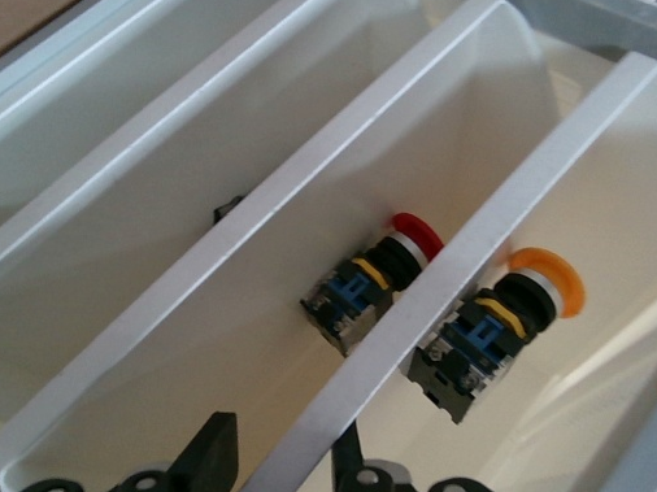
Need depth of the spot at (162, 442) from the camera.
206 mm
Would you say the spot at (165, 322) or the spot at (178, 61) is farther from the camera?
the spot at (178, 61)
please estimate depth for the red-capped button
263 mm
